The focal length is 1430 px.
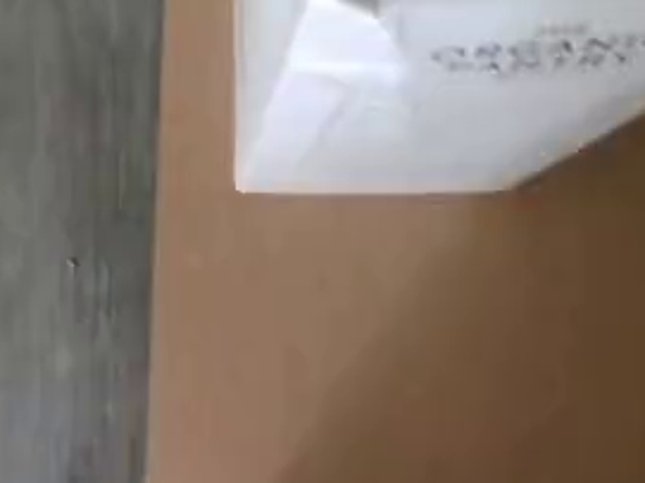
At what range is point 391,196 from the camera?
1.142 ft

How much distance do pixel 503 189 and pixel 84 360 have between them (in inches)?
5.33

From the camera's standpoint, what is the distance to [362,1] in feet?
0.552

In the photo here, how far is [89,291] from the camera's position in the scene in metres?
0.410

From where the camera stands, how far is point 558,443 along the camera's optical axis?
0.345 metres

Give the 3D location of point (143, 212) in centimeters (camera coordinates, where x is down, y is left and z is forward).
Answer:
(-0.8, 5.2, 41.4)

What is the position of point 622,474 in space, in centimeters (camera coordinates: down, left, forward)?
(5.5, -7.0, 34.5)

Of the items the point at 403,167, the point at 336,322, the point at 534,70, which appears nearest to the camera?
the point at 534,70

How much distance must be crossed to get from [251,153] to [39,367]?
0.140 m

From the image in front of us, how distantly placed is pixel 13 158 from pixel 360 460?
0.143 m

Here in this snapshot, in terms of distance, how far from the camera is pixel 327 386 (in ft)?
1.123

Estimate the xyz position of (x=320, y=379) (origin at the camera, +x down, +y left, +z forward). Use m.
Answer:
(0.033, 0.001, 0.342)

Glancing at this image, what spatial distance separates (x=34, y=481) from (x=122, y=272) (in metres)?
0.065

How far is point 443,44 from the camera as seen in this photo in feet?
0.594

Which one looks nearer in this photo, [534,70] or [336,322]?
[534,70]

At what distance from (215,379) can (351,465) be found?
0.038 meters

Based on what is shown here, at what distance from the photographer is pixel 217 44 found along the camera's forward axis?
348 millimetres

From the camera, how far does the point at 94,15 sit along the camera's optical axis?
1.371 ft

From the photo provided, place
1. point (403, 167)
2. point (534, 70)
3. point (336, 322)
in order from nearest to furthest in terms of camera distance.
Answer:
point (534, 70) → point (403, 167) → point (336, 322)

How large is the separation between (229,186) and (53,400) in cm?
10.0

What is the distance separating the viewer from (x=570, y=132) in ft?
0.831
